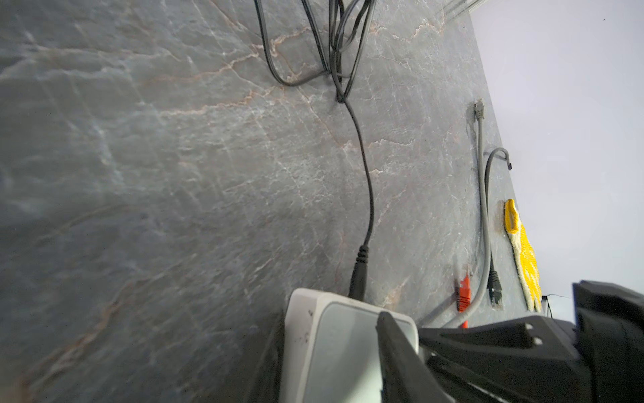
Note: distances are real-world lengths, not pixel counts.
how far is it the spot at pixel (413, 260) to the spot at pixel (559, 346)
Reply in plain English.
Straight-line distance, the spot at pixel (413, 260) to the spot at pixel (559, 346): 3.4 in.
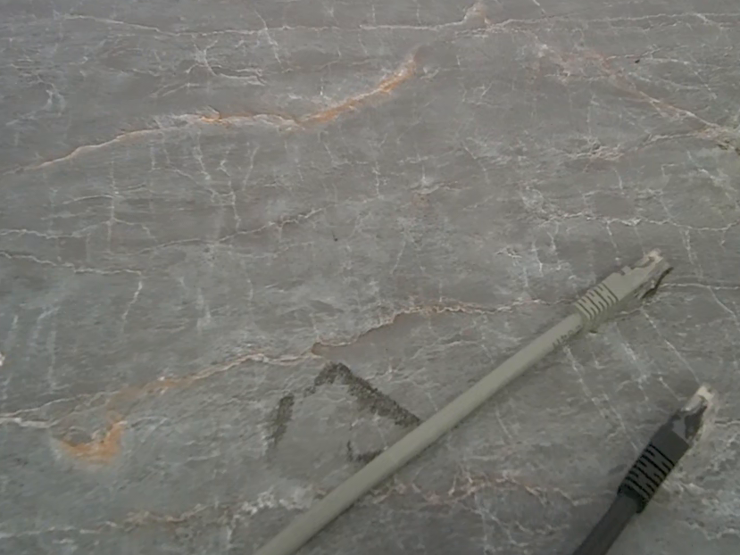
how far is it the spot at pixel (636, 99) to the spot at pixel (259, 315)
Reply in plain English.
Straight-line distance, the spot at pixel (636, 99) to the spot at pixel (259, 315): 8.3 in.
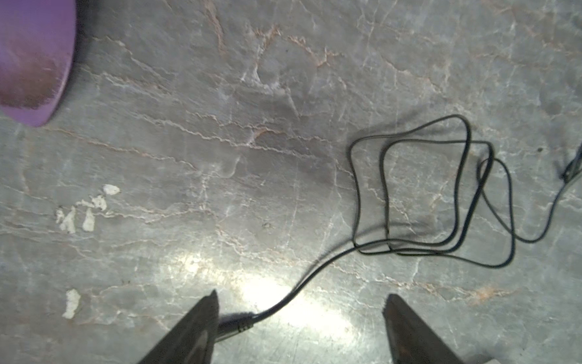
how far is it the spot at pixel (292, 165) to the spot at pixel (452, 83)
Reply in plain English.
Straight-line distance, the spot at pixel (292, 165) to the spot at pixel (452, 83): 4.3 in.
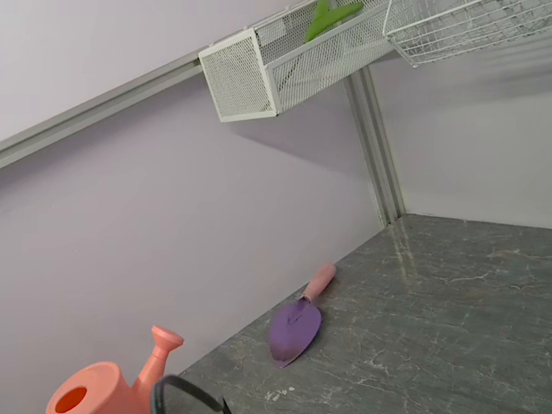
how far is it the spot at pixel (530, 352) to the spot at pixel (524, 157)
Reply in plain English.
Straight-line distance, the spot at pixel (530, 352) to the spot at pixel (524, 157): 11.7 in.
